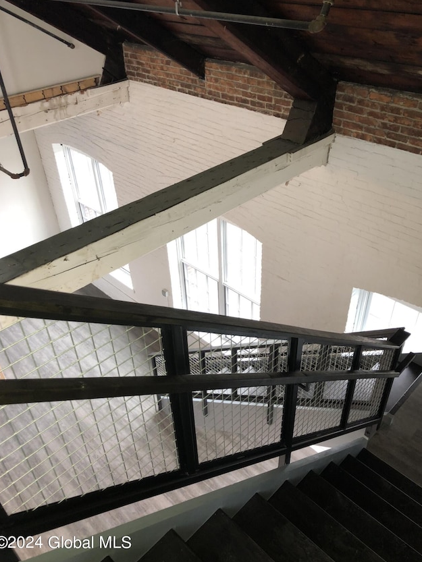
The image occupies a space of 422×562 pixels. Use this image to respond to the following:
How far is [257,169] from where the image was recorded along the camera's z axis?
3099 mm

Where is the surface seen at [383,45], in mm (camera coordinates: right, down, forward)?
(1047, -1433, 2590)

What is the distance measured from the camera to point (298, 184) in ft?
13.9

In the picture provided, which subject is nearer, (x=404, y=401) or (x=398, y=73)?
(x=398, y=73)

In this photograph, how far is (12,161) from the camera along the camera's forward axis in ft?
24.7

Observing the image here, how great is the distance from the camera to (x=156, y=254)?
263 inches

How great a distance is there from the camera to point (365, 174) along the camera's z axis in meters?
3.62

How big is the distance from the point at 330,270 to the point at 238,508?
2.76 meters

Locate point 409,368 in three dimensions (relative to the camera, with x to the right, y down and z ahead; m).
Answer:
(2.07, 0.91, 4.45)

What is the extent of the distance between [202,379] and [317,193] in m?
3.04

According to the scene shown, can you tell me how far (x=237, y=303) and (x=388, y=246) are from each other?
280 cm

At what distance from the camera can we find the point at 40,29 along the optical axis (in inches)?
170

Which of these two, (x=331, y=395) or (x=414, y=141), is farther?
(x=331, y=395)

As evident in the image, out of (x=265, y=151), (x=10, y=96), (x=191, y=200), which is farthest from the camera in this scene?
(x=10, y=96)

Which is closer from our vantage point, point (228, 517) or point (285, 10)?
point (228, 517)

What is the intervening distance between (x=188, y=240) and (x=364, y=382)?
3.50 meters

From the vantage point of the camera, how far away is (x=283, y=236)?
15.3 ft

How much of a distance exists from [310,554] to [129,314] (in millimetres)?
1536

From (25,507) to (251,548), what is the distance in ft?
3.12

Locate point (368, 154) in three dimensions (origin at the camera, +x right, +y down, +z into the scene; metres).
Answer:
(1.29, -1.04, 3.49)

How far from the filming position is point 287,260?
4736mm

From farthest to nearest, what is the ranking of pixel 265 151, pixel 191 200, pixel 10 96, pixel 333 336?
pixel 10 96 > pixel 265 151 > pixel 191 200 > pixel 333 336

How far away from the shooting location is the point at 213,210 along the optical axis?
2.96 metres
